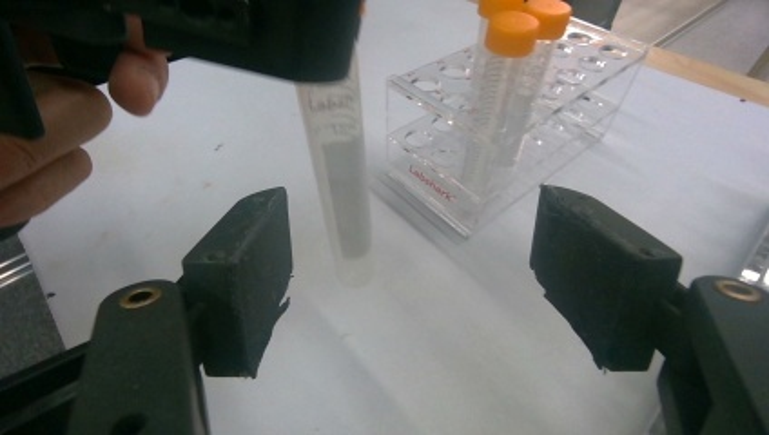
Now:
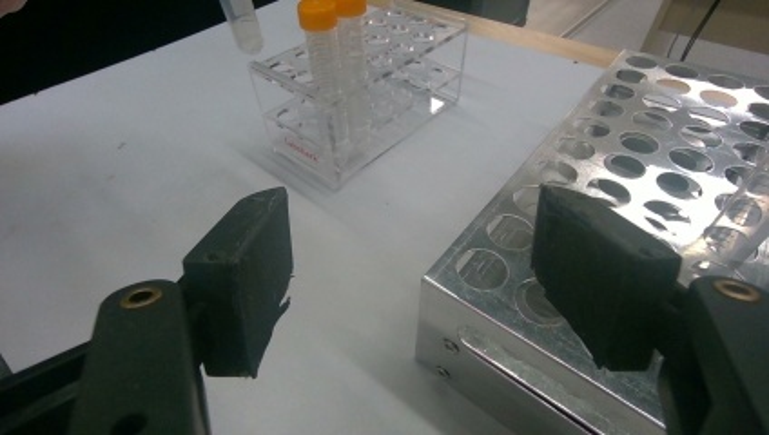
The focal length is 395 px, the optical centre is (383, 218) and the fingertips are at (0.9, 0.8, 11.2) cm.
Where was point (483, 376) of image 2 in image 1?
out of view
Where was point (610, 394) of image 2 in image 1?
out of view
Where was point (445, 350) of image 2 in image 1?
out of view
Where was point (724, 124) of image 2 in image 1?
out of view
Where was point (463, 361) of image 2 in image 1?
out of view
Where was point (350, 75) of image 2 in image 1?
[520, 109]
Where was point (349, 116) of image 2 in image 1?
[502, 156]
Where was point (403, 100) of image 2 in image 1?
[557, 138]
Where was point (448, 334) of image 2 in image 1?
out of view
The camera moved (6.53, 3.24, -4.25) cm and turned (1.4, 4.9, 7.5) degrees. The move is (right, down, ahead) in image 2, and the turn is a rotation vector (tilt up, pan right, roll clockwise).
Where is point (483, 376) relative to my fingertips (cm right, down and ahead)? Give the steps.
Same point in image 1: out of view, so can't triangulate
Estimated depth ≈ 16.4 cm
Right of the camera = (x − centre x) × depth ÷ focal length = (483 − 383) × 16.4 ÷ 395 = 4.2 cm
Down from the camera = (y − centre y) × depth ÷ focal length = (376 − 218) × 16.4 ÷ 395 = 6.6 cm
Offset = (right, down, depth) − fingertips = (4.2, 6.6, 16.4) − (0.9, 0.8, 11.2) = (3.3, 5.8, 5.2) cm
Between the fingers? no
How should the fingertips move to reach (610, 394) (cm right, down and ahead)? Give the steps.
Same point in image 1: out of view, so can't triangulate
Estimated depth ≈ 11.8 cm
Right of the camera = (x − centre x) × depth ÷ focal length = (610 − 383) × 11.8 ÷ 395 = 6.8 cm
Down from the camera = (y − centre y) × depth ÷ focal length = (394 − 218) × 11.8 ÷ 395 = 5.3 cm
Offset = (right, down, depth) − fingertips = (6.8, 5.3, 11.8) − (0.9, 0.8, 11.2) = (5.9, 4.5, 0.6) cm
Between the fingers? no
